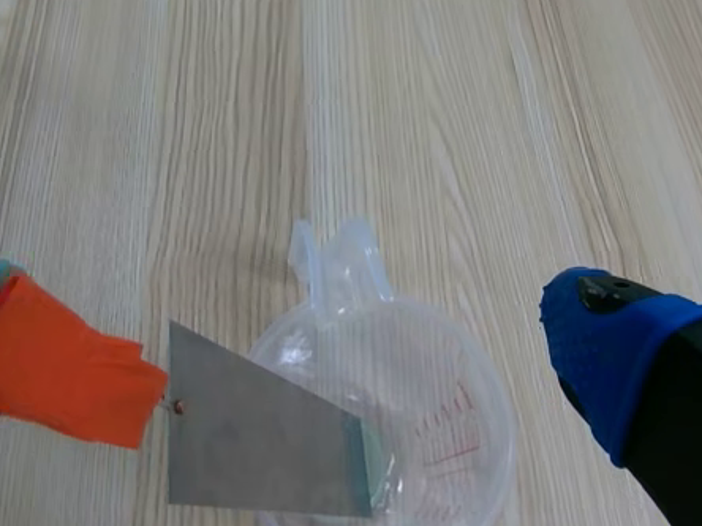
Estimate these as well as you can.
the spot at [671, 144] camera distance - 40.0cm
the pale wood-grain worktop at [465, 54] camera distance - 40.1cm
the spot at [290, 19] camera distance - 38.6cm
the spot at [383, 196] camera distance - 33.9cm
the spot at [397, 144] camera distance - 35.7cm
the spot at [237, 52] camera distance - 36.6cm
